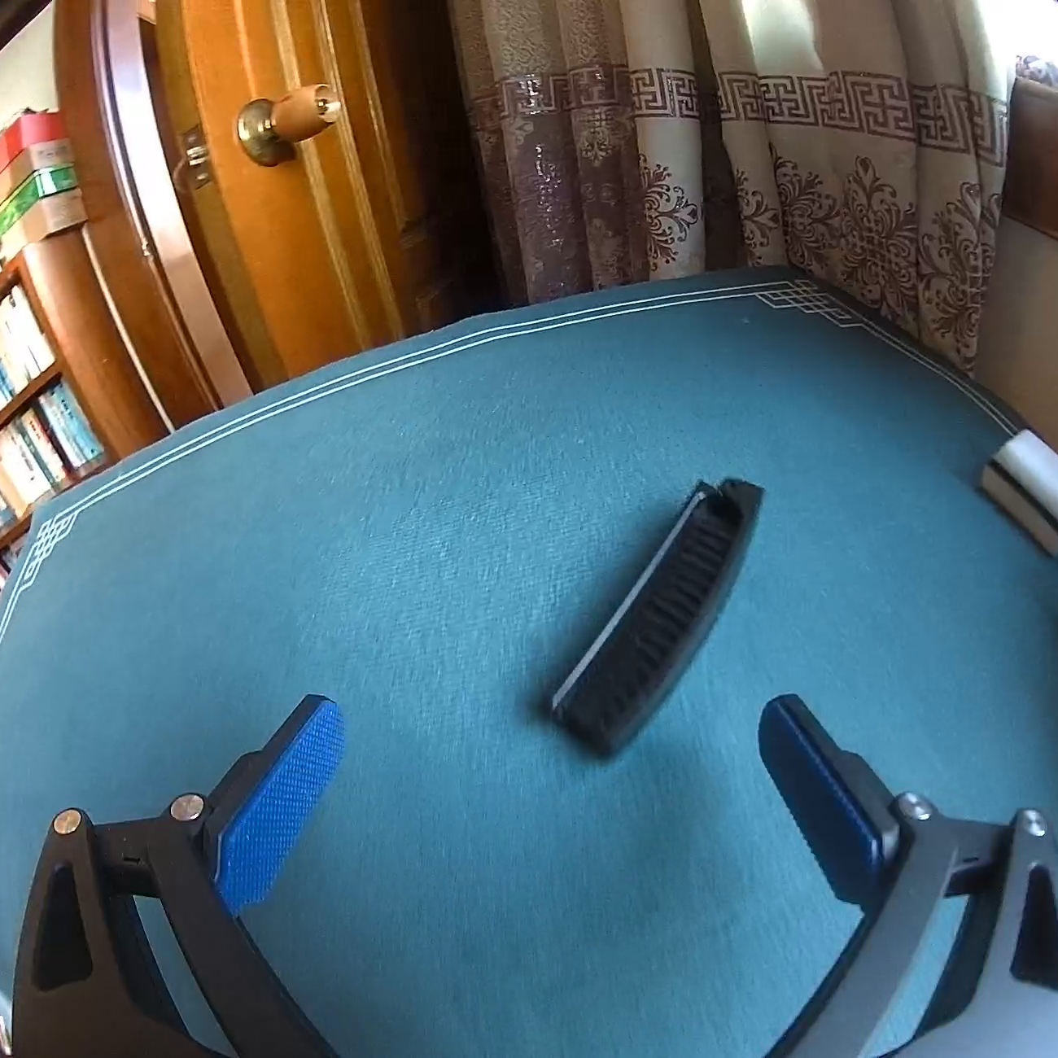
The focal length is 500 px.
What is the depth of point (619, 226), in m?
0.407
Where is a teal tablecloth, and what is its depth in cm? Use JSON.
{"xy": [396, 505], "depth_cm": 21.2}
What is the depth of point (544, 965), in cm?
9.6
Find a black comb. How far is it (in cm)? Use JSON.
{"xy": [661, 607], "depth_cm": 14.2}
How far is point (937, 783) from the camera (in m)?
0.106
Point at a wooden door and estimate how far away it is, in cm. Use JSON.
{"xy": [275, 203], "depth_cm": 30.8}
